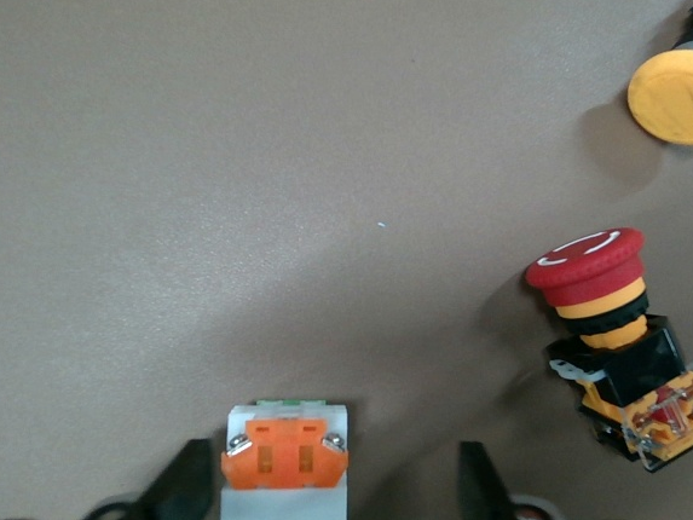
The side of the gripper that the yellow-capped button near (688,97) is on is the right.
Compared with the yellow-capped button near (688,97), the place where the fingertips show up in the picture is lower.
